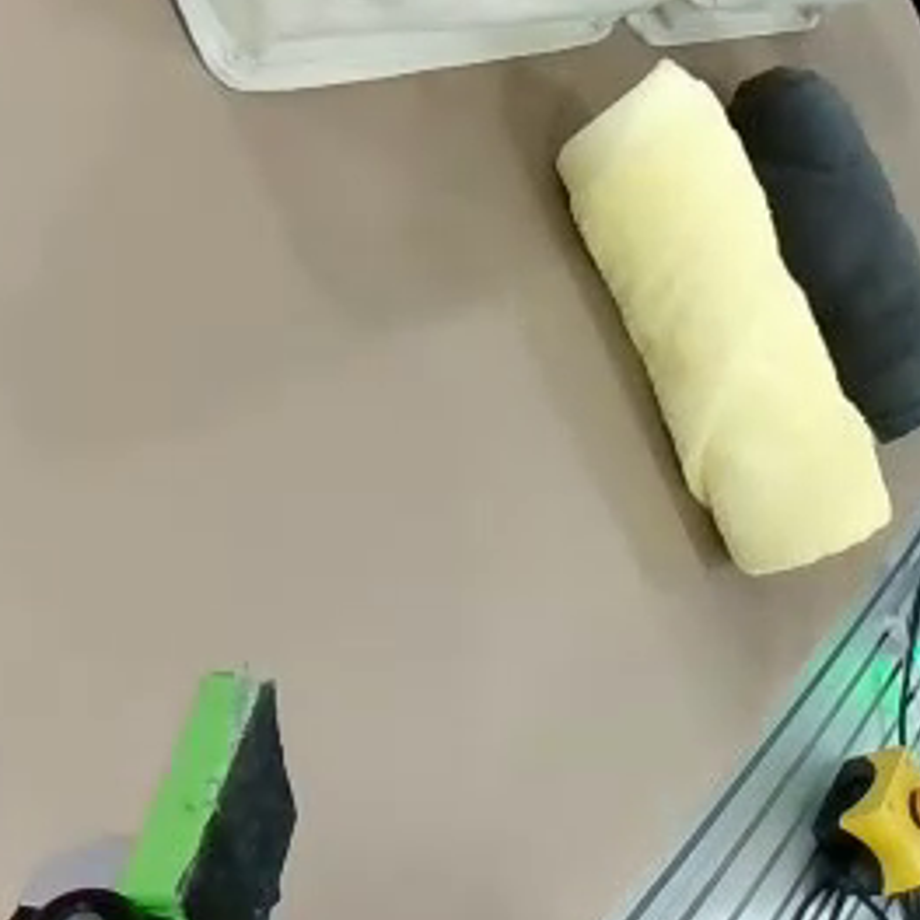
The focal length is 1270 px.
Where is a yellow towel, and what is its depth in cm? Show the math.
Location: (669, 204)
Opposite edges: (618, 103), (821, 553)
Apparent size = sqrt((821 - 618)^2 + (553 - 103)^2) = 494 px
Physical size: about 20.9 cm
Depth = focal length * physical size / apparent size = 1270 * 20.9 / 494 = 53.7 cm
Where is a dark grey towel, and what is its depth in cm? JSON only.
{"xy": [848, 239], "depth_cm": 66.2}
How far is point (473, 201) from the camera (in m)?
0.507
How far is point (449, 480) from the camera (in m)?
0.442
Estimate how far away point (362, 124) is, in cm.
46.6
